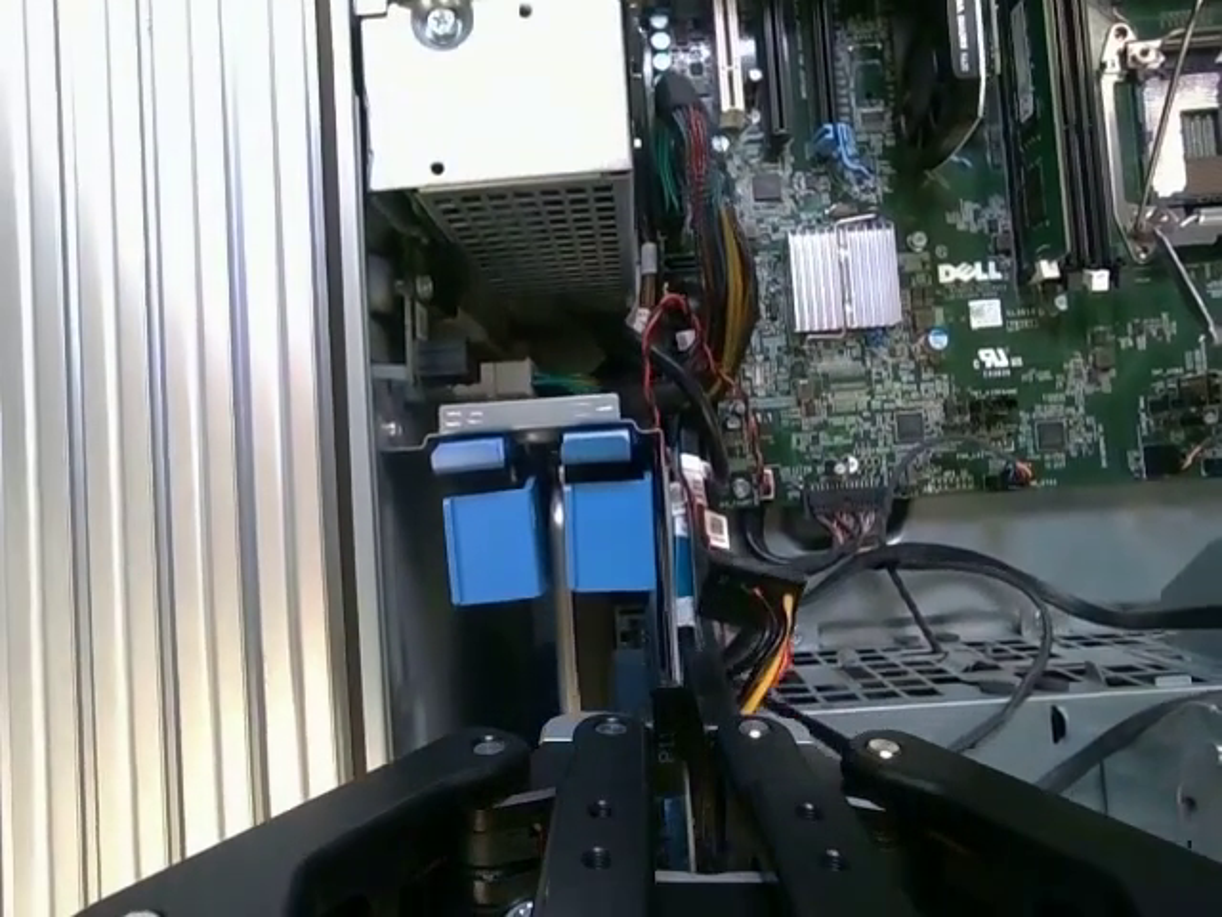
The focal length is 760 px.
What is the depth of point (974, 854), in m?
0.09
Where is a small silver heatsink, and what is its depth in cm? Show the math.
Position in the image: (842, 262)
Edge pixels: (839, 222), (847, 329)
Size in the image = √((847 − 839)² + (329 − 222)²) = 107 px
Real size ≈ 4.5 cm
Depth = focal length × real size ÷ size in the image = 760 × 4.5 ÷ 107 = 32.0 cm
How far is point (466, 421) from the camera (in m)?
0.18
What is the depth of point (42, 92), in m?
0.36
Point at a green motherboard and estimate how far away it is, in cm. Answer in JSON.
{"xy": [1089, 383], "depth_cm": 31.4}
